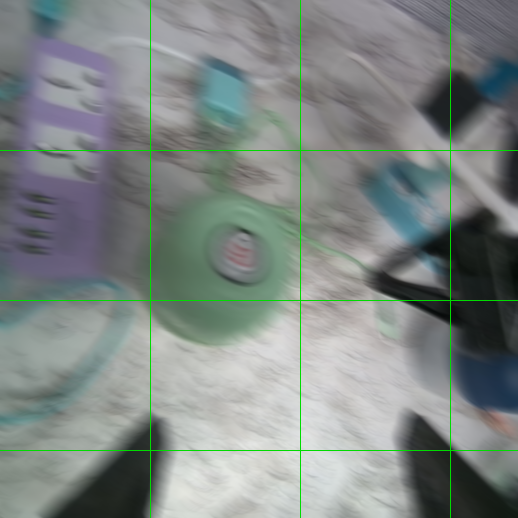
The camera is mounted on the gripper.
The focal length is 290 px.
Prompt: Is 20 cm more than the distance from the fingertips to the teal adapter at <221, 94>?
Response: Nope.

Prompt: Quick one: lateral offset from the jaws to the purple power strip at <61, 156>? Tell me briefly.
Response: It comes to 14.2 cm to the left.

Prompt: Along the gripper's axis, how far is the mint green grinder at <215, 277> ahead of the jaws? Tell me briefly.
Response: Still 6.1 cm.

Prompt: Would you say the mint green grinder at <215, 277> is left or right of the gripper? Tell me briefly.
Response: I'd say left.

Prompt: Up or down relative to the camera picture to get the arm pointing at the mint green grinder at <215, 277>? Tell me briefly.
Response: Direction: up.

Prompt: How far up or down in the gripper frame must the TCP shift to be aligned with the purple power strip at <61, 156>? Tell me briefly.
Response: I'd say 6.1 cm up.

